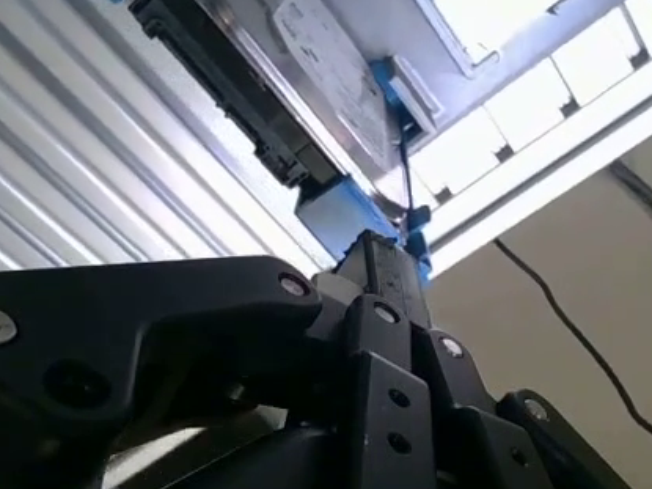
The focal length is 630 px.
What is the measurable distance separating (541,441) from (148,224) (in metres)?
0.294

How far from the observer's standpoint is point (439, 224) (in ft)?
1.163

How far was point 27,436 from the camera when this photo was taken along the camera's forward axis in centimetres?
6.6

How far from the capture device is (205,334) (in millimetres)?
97

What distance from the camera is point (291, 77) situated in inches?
6.82

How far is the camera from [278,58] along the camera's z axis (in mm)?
175

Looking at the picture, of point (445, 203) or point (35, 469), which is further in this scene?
point (445, 203)

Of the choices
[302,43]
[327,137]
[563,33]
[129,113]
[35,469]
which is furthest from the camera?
[129,113]

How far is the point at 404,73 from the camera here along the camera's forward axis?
0.306 m

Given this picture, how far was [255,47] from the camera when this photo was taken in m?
0.165

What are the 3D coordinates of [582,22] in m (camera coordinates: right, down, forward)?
(0.121, -0.104, 0.294)

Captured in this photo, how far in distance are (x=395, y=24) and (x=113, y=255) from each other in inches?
8.05

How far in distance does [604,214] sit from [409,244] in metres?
1.141

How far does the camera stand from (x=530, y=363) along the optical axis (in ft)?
4.623

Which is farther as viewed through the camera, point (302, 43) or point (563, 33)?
point (563, 33)

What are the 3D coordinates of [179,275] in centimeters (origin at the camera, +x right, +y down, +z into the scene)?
(-2.3, 0.5, 10.0)

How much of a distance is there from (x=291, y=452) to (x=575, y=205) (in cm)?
121.2
